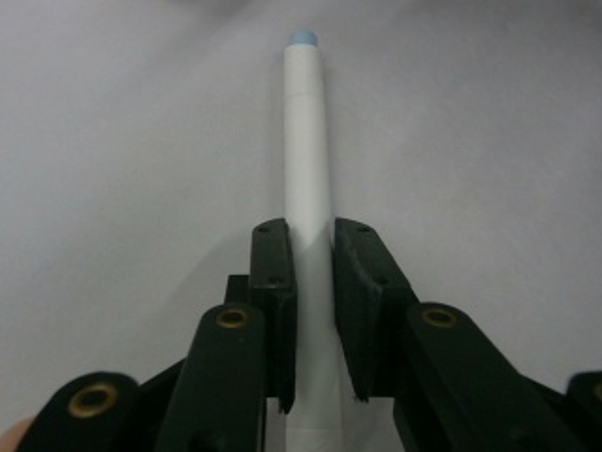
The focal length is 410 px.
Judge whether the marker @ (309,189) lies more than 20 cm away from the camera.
No.
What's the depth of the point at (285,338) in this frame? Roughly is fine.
Somewhere near 7 cm.
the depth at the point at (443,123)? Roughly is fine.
The point at (443,123) sits about 14 cm away.
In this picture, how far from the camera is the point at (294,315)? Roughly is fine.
Close to 7 cm.
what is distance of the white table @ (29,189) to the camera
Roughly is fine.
Roughly 13 cm.
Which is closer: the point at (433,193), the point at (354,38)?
Pretty sure it's the point at (433,193).
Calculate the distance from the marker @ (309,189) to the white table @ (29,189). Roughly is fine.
Approximately 9 cm.
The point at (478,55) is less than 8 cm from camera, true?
No.
